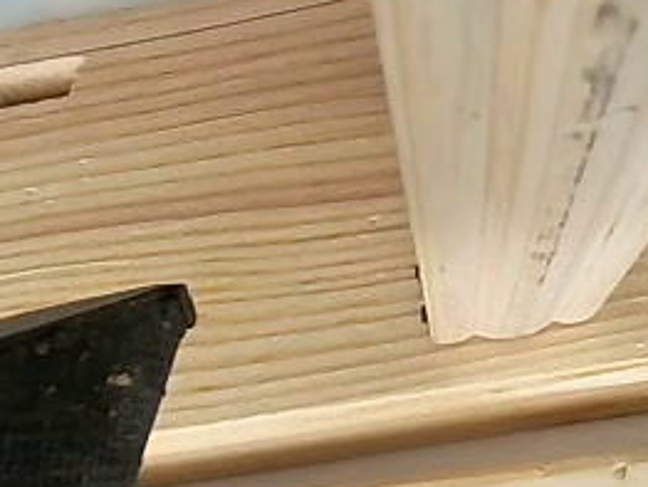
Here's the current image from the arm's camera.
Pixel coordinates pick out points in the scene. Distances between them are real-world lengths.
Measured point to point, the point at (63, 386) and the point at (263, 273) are 10.9 cm apart.
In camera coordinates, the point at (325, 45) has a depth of 22.0 cm.
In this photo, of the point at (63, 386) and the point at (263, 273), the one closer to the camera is the point at (63, 386).
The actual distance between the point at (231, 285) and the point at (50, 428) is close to 11.2 cm.
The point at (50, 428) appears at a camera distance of 7.9 cm.
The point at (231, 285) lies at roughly 19.0 cm from the camera.
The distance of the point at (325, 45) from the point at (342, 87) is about 1.7 cm.
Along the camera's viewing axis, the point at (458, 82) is 7.2 cm out.
